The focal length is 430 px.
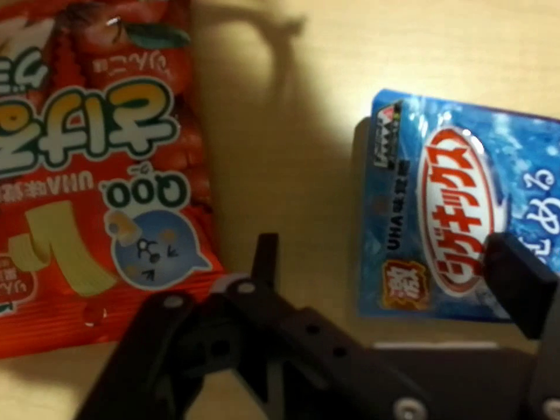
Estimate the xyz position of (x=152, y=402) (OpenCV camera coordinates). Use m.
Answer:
(-0.023, 0.036, 0.081)

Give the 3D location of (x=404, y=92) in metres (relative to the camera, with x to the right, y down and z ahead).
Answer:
(0.054, -0.051, 0.181)

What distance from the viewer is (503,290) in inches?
5.73

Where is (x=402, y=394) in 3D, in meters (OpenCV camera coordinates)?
(0.021, 0.031, 0.071)

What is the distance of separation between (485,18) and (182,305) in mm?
172

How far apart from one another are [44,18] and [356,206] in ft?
0.493

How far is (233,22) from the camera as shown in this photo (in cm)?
19.2

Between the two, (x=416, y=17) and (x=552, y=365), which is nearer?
(x=552, y=365)

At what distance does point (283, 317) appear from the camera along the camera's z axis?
0.100 m

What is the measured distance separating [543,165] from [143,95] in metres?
0.162

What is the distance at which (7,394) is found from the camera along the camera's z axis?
0.593ft

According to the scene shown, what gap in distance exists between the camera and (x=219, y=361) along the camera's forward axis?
11.7 cm

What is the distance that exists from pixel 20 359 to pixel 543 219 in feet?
0.715

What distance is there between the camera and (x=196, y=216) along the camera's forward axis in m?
0.168

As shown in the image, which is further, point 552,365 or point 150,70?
point 150,70

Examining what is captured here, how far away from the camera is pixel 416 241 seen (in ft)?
0.547

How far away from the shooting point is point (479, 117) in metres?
0.168

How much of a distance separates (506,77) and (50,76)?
188 mm

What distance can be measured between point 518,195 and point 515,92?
0.047 m

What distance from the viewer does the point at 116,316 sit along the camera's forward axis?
0.170m

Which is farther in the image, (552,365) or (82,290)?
(82,290)
